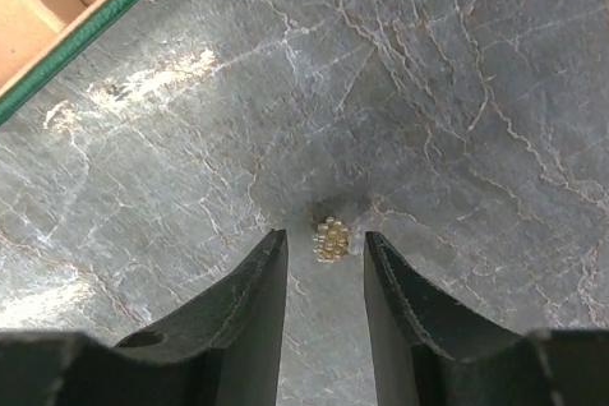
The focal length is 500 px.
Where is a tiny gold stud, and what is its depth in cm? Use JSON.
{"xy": [332, 239], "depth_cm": 15.4}
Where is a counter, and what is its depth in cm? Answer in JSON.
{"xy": [525, 59], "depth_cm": 13.6}
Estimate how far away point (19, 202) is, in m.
0.146
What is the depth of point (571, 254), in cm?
17.3
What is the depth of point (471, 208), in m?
0.159
